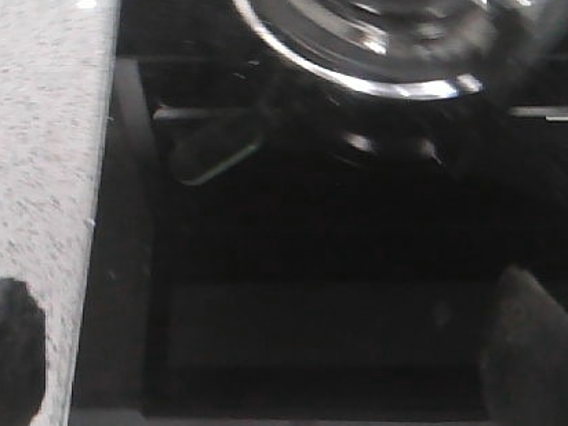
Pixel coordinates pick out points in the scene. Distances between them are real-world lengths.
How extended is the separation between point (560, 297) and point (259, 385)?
13.1cm

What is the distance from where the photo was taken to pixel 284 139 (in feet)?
1.046

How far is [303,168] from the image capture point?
1.022ft

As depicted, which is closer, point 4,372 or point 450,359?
point 4,372

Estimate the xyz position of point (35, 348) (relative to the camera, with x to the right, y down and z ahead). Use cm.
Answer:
(-3.6, 1.9, 9.9)

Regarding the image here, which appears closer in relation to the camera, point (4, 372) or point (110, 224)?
point (4, 372)

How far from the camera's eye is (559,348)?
88 mm

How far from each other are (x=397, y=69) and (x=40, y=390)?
25.6 centimetres

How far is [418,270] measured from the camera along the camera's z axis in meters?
0.290

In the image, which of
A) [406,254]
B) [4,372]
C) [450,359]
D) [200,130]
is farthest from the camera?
[200,130]

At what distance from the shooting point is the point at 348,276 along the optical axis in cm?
28.8

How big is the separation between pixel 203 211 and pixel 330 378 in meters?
0.090

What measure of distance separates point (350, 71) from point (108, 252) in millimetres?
142

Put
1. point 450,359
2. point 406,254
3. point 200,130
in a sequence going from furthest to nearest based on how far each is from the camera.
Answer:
point 200,130, point 406,254, point 450,359

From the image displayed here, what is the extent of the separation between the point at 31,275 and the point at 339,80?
0.168 m

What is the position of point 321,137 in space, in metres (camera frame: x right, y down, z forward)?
(0.018, -0.036, 0.320)

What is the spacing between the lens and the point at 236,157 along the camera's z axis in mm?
313

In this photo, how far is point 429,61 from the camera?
0.326m

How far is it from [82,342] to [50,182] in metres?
0.077

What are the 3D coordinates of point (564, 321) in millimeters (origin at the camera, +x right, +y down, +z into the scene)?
(36, 14, 88)

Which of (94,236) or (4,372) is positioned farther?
(94,236)

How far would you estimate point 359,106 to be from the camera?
1.076ft

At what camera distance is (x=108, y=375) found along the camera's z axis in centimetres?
26.6
